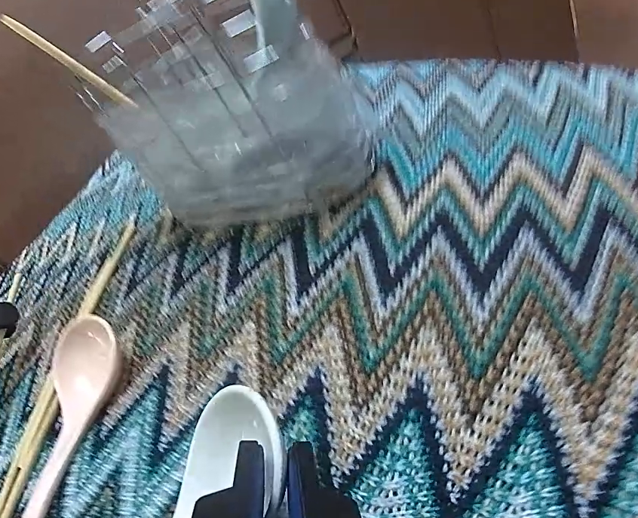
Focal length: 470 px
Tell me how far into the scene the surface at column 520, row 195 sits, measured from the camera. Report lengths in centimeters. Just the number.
21.4

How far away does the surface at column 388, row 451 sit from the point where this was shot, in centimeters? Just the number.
14.9

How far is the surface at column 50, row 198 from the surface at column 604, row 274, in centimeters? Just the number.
55.2

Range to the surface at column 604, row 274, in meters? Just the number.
0.165

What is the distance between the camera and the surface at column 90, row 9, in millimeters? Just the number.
425

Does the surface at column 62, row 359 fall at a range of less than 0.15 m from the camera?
no

